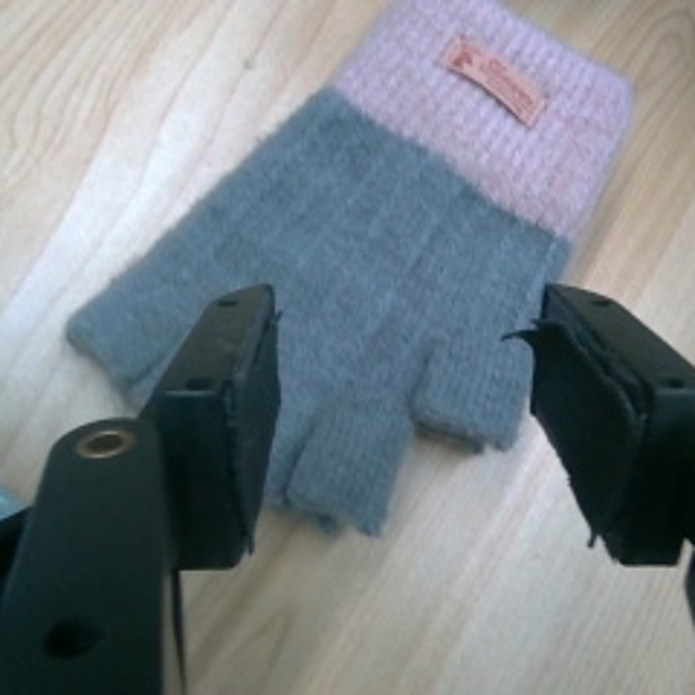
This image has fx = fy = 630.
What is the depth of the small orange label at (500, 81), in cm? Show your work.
Actual size ≈ 3.1 cm
Edges: (453, 46), (541, 112)
Apparent size = √((541 − 453)² + (112 − 46)²) = 110 px
Distance = focal length × actual size ÷ apparent size = 630 × 3.1 ÷ 110 = 17.8 cm
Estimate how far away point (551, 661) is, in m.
0.170
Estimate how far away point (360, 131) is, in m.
0.181
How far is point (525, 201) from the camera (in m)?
0.177
